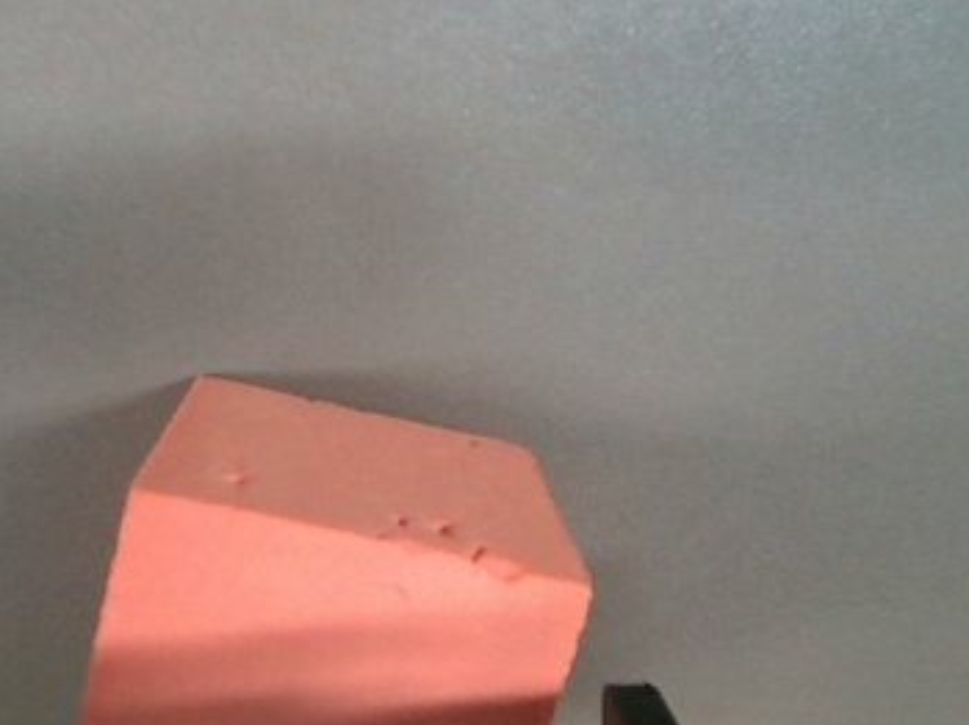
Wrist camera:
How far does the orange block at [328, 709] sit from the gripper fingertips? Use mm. 24 millimetres
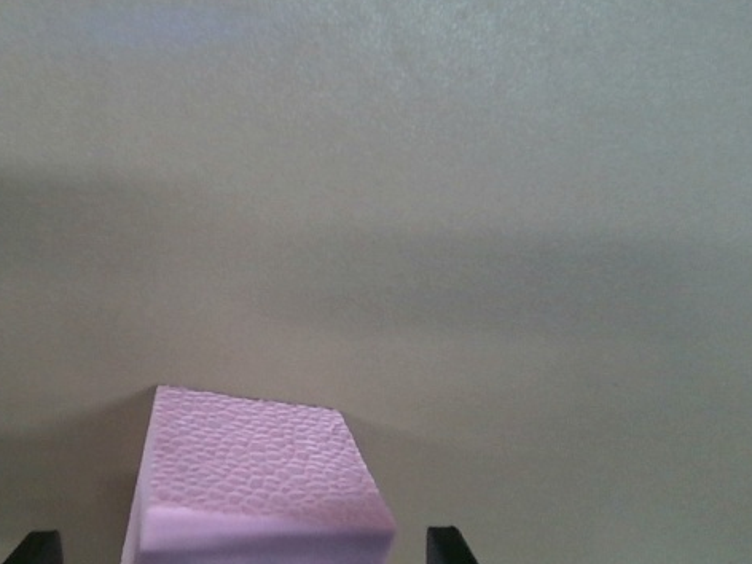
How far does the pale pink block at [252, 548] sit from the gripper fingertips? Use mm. 33 millimetres
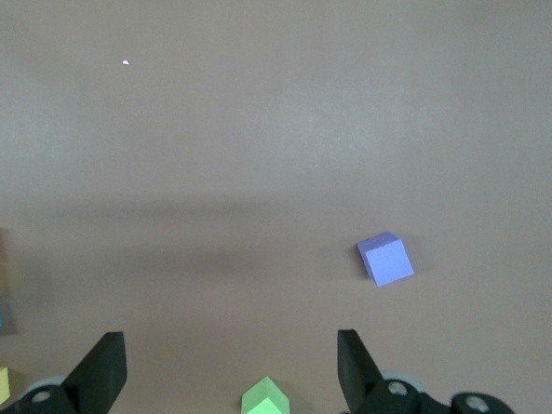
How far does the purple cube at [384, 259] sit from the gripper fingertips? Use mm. 434 millimetres
